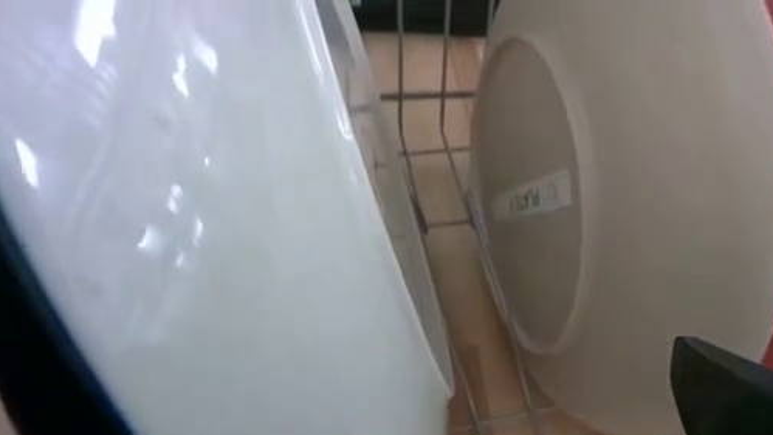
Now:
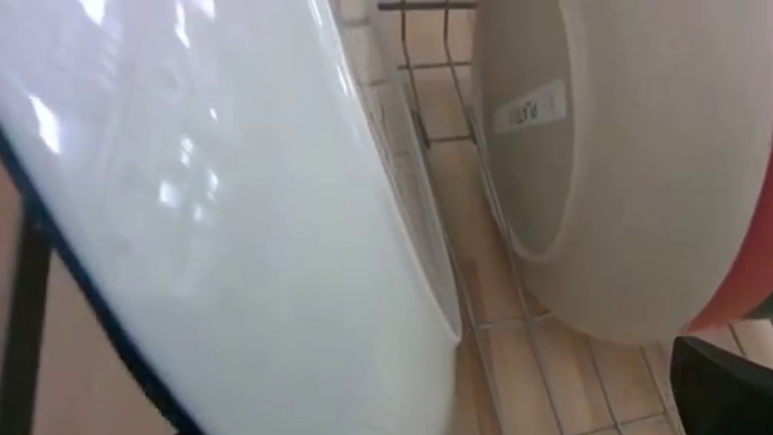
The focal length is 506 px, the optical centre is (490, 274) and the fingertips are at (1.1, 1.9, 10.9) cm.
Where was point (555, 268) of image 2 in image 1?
[565, 360]
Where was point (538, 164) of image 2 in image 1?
[542, 251]
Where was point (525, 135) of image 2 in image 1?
[528, 223]
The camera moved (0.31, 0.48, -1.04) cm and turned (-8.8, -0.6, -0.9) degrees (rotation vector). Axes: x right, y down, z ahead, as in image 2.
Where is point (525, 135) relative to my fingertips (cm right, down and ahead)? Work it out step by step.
Same point in image 1: (528, 223)
Lens distortion: small
With the camera's turn undone = (528, 223) rotated by (8.8, 0.6, 0.9) degrees = (536, 143)
Shift in x = 536 - 525 = 11 px
Pixels from centre = 536 - 490 = 46 px
Depth = (focal length × move right - pixels from centre × move ahead) / shift = (506 × 0.31 - 46 × (-1.04)) / 11 = (156.86 - (-47.84)) / 11 = 204.7 / 11 = 18.6 cm
Right of the camera = (x - centre x) × depth / focal length = (525 - 490) × 18.6 / 506 = 1.3 cm
Down from the camera = (y - centre y) × depth / focal length = (135 - 274) × 18.6 / 506 = -5.1 cm
From the fingertips = (right, down, depth) - fingertips = (1.3, -5.1, 18.6) - (1.1, 1.9, 10.9) = (0.2, -7.0, 7.7) cm
Would closing now pinch that exact spot? no
